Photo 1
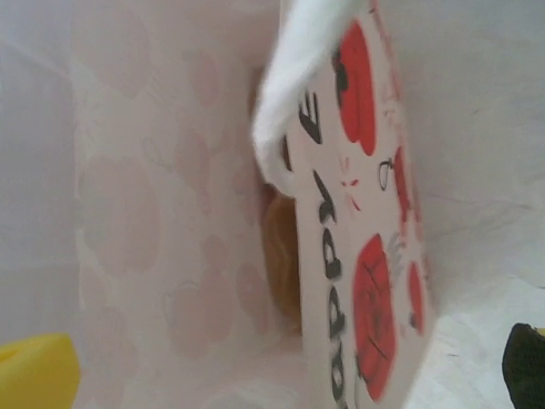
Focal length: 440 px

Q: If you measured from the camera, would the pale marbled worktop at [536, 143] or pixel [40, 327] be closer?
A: pixel [40, 327]
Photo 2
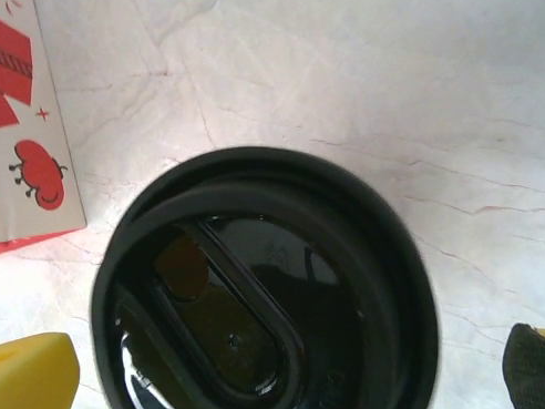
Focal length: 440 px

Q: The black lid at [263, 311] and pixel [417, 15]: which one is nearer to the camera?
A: the black lid at [263, 311]
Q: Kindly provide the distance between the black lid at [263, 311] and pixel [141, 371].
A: approximately 37mm
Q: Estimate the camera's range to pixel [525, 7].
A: approximately 178mm
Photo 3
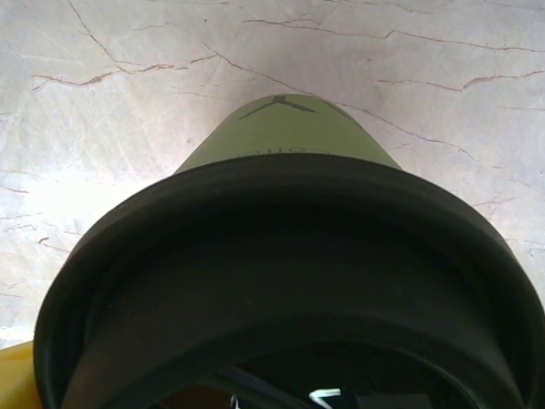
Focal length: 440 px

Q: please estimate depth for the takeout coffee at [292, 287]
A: approximately 49mm
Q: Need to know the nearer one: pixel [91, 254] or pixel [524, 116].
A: pixel [91, 254]
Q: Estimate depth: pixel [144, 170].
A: approximately 176mm
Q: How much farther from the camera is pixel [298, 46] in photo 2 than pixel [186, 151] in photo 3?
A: 38mm
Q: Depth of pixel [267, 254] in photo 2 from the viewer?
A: approximately 95mm
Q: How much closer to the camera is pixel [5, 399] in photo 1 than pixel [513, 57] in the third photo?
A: 78mm
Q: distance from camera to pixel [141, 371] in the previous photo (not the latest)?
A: approximately 107mm
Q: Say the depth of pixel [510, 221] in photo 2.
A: approximately 186mm
